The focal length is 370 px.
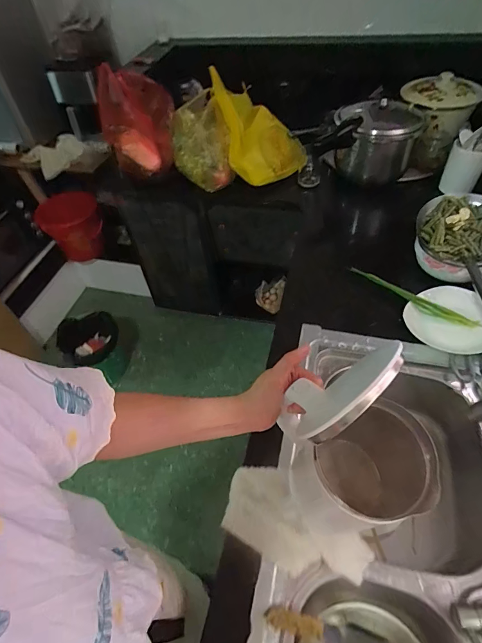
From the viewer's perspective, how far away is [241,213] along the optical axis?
4.393ft

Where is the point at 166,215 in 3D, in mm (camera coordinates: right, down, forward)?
(-291, -415, 1433)

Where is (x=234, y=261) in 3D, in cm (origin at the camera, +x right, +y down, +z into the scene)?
(-2.9, -26.2, 159.4)

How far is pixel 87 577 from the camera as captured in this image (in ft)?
0.853

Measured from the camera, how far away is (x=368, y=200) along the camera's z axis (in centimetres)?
128.7

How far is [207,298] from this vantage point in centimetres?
185.1

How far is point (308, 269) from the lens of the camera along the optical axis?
1.589 m

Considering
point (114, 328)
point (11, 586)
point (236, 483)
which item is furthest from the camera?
point (114, 328)

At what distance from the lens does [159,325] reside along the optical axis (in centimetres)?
190.4

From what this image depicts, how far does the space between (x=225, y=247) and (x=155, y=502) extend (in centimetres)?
102.0

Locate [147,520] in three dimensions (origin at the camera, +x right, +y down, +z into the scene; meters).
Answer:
(-0.335, 0.712, 1.306)

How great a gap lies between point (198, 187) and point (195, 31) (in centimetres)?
55.9

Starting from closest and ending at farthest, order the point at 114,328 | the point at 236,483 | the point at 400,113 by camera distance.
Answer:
the point at 236,483 < the point at 400,113 < the point at 114,328

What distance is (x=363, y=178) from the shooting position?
3.960ft

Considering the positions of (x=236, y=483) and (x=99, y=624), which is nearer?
(x=99, y=624)

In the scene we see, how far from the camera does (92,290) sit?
6.411 ft

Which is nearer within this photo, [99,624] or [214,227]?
[99,624]

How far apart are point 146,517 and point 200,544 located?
21.7 cm

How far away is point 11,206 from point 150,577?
1.732 meters

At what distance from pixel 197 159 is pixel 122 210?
527 mm

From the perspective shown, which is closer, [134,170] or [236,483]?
[236,483]

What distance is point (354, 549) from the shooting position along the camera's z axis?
1.913 ft

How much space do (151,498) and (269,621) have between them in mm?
930
